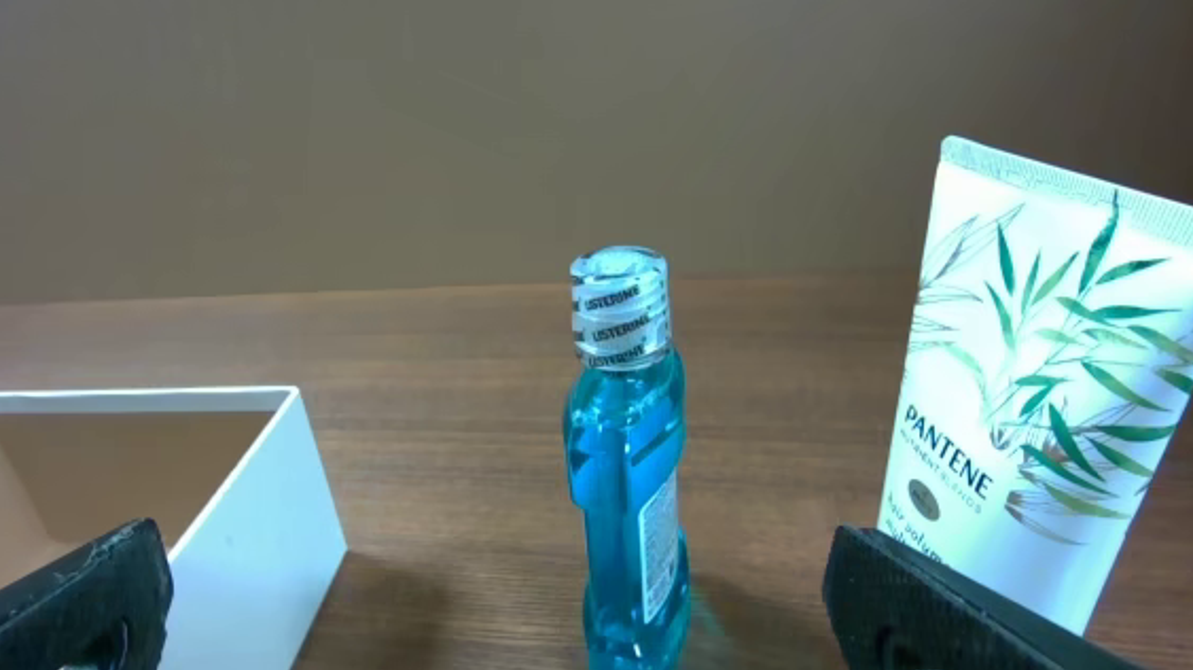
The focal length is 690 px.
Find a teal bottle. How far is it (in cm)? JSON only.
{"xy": [628, 397], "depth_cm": 21.8}
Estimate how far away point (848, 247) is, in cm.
56.2
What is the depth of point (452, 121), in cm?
57.5
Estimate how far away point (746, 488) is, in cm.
36.3
